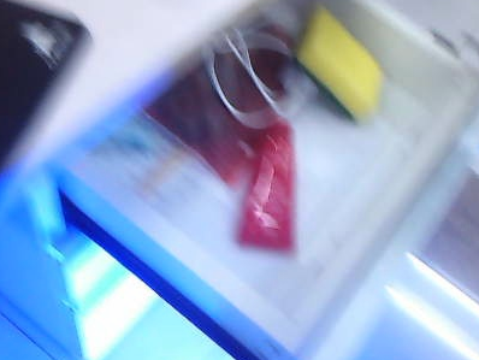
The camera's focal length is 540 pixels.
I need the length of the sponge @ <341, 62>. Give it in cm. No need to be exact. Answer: Roughly 11 cm.
